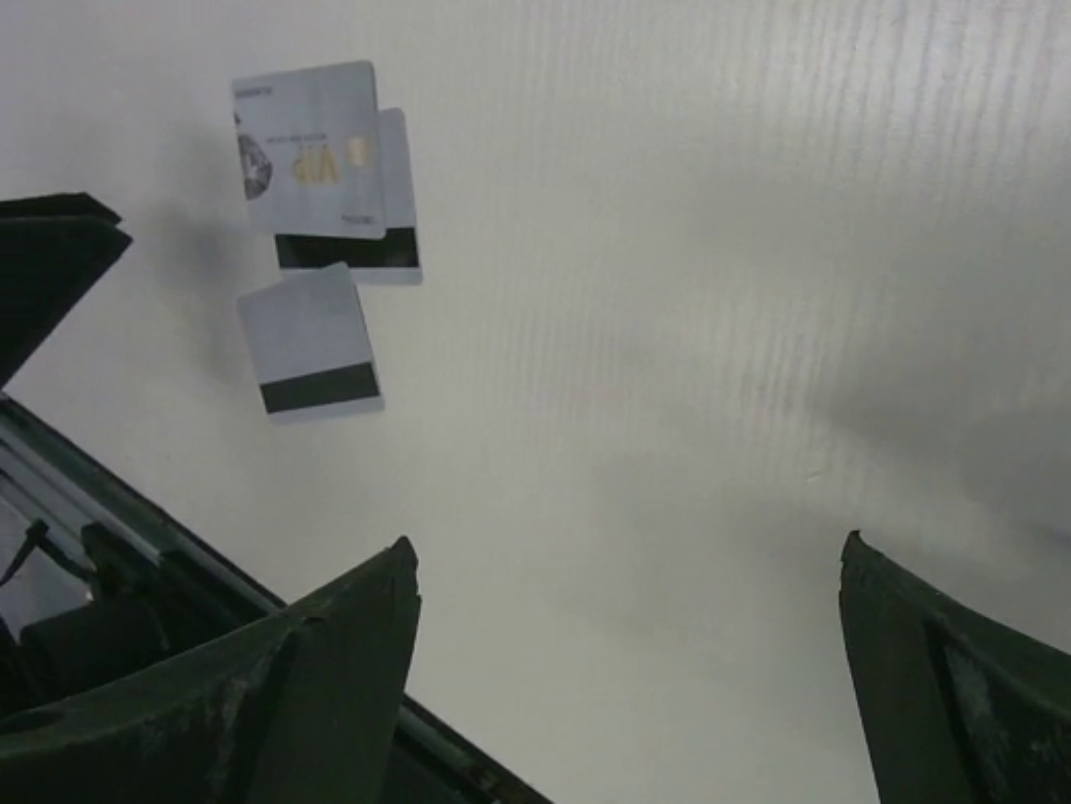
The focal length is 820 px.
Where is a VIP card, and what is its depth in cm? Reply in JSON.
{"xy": [307, 125], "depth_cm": 27.5}
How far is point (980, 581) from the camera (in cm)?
17.3
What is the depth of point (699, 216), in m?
0.192
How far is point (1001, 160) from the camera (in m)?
0.151
